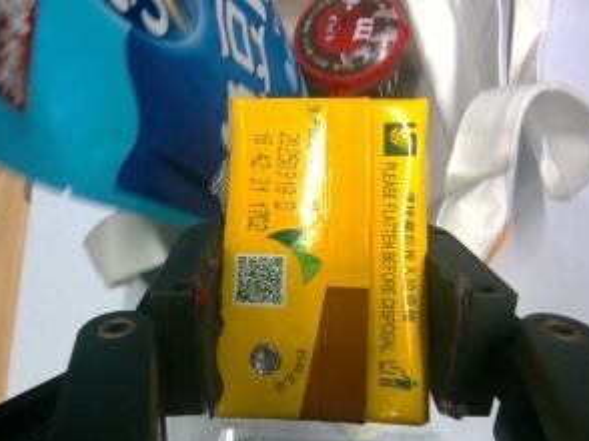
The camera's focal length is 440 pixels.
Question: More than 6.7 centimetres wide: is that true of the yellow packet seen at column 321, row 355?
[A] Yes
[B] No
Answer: [B] No

